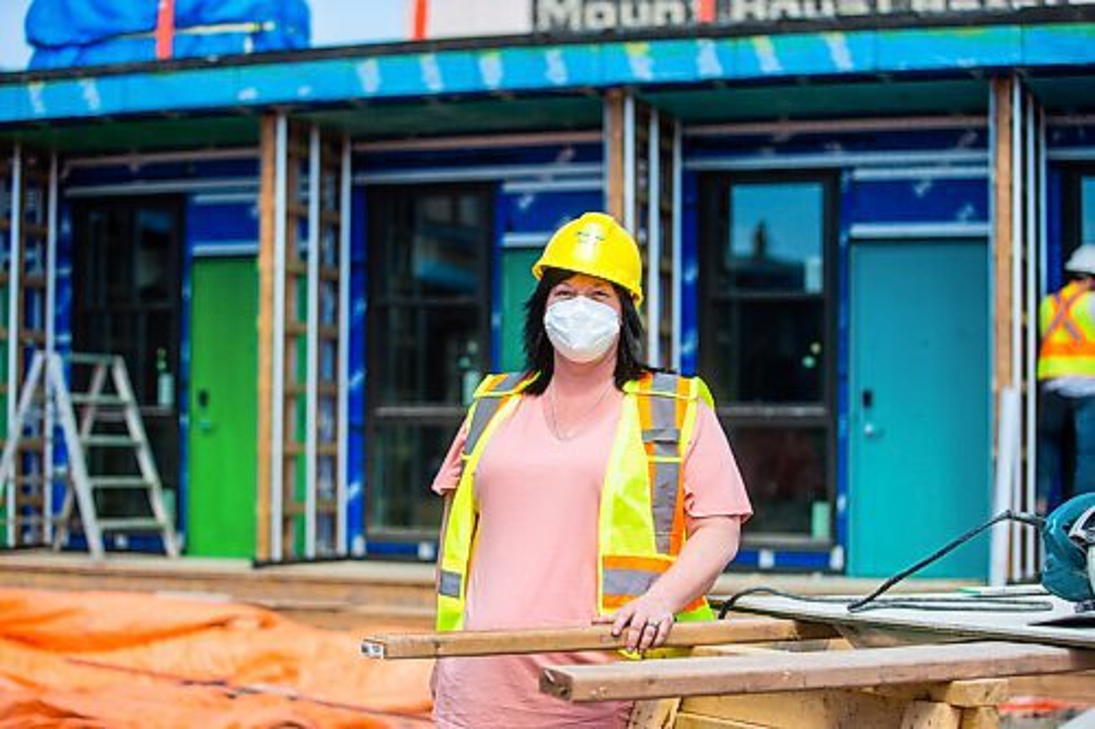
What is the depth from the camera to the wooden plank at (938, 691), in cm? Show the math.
Edges: (867, 690), (1008, 680)
True size across the view ~ 23.7 cm
Size in pixels = sqrt((1008 - 867)**2 + (690 - 680)**2) = 141 px
Focal length ~ 1840 px
Distance from the camera = focal length * true size / size in pixels = 1840 * 23.7 / 141 = 309.3 cm
